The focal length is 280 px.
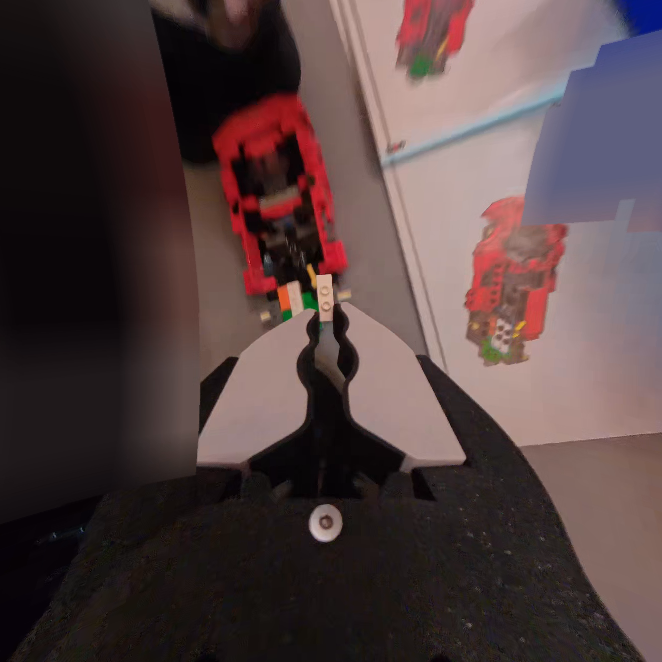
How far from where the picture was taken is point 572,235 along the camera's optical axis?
0.151 metres

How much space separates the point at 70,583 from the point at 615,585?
0.229 m

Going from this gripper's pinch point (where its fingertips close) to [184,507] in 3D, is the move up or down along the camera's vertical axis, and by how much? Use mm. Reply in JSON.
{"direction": "down", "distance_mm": 45}

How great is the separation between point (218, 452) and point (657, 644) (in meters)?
0.236

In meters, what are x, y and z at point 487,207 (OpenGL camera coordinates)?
(0.092, 0.073, -0.163)

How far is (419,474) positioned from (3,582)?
1.132 ft

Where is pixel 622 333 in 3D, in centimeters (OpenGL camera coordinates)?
(15.1, -0.1, -14.4)

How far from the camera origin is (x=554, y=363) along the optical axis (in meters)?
0.152

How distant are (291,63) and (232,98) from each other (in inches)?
1.90

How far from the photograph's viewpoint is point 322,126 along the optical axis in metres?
0.195

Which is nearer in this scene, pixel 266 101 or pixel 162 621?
pixel 162 621

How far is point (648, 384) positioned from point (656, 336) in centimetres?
2.4

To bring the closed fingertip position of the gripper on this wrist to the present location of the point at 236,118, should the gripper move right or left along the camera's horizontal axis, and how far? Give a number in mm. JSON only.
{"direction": "left", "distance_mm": 59}

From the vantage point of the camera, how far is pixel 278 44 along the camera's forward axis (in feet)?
0.629

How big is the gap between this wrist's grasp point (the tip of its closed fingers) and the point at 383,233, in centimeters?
7.4

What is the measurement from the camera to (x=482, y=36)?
0.164m

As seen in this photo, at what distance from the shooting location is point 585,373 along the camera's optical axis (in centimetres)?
14.7

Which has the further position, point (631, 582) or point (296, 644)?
point (631, 582)

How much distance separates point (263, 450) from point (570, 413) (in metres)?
0.167

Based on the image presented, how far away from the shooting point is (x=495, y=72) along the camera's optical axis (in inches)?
6.28

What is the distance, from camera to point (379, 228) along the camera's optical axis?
0.182 metres

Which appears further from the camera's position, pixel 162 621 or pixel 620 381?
pixel 620 381

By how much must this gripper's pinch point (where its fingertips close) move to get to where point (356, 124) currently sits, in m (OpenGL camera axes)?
(0.018, 0.130, -0.044)

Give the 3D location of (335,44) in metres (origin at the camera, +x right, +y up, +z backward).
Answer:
(0.003, 0.201, -0.195)

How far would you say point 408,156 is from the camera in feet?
0.581
